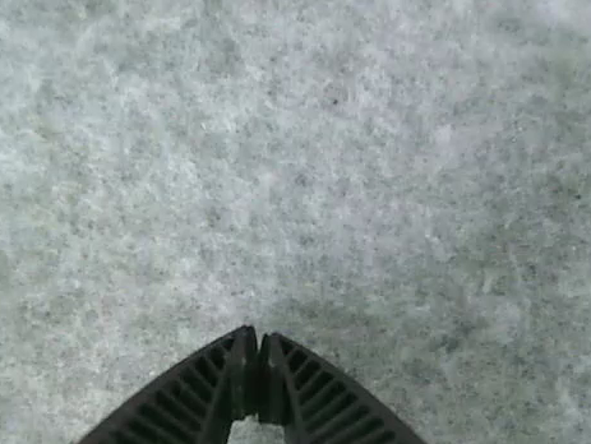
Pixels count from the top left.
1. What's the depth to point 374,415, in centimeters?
It's 9.6 centimeters away.
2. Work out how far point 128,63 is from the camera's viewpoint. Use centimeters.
Maybe 14.3 centimeters.
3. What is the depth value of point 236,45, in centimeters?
Somewhere near 14.6 centimeters.
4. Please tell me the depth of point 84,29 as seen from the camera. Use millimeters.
Estimated at 143 millimeters.
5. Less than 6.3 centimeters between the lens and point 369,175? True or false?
false
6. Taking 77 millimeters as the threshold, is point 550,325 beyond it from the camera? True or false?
true
